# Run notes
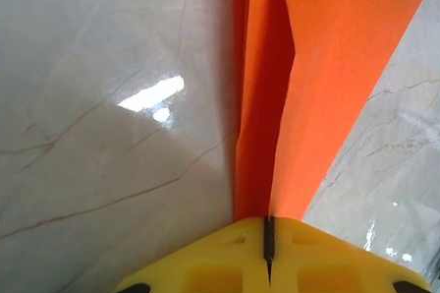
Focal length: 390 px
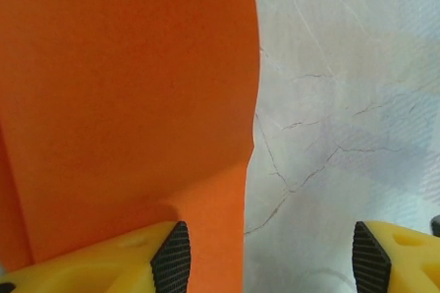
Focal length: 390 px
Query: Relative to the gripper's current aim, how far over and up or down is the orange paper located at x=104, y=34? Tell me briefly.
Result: Approximately 3.0 cm to the left and 5.1 cm up.
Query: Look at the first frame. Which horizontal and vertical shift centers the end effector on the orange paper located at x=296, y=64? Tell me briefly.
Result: About 0.6 cm to the right and 4.1 cm up.
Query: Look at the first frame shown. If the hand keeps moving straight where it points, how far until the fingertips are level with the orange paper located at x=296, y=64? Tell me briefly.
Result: About 1.1 cm, forward only.
